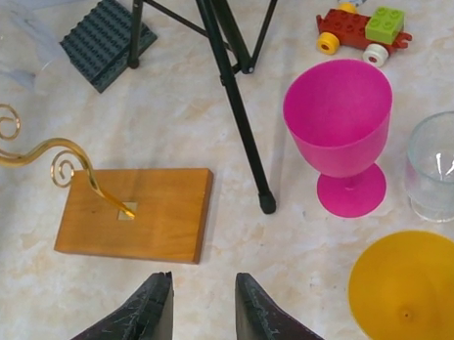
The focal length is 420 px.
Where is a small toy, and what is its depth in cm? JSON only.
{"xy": [372, 33], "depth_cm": 48.5}
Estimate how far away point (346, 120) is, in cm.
38.5
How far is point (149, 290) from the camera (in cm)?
12.1
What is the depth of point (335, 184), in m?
0.480
